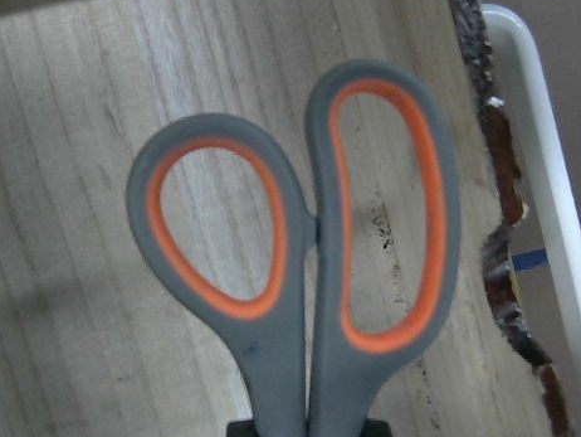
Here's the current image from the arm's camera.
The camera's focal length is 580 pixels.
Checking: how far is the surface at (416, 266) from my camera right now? It's about 0.225 m away.
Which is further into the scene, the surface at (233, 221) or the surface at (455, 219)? Probably the surface at (233, 221).
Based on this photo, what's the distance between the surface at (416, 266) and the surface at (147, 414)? That's roughly 0.117 m.
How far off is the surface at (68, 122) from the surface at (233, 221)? Approximately 0.070 m.
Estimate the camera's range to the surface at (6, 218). The depth is 0.211 m.
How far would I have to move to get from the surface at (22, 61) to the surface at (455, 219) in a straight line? About 0.161 m.
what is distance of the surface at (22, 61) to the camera 0.210 m from the camera.
